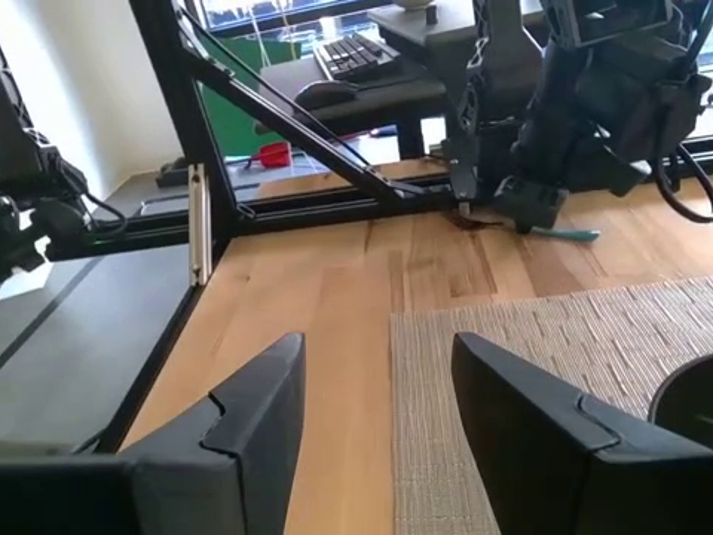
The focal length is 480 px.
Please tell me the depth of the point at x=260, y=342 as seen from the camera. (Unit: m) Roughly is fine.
approximately 0.45 meters
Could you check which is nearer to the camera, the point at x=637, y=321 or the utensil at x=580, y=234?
the point at x=637, y=321
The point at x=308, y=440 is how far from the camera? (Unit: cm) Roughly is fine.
approximately 35 centimeters
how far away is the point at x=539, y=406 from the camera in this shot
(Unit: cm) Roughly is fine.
approximately 7 centimeters
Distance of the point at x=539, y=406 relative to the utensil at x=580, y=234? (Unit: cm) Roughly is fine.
approximately 49 centimeters
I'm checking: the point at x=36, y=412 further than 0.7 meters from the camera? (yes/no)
yes
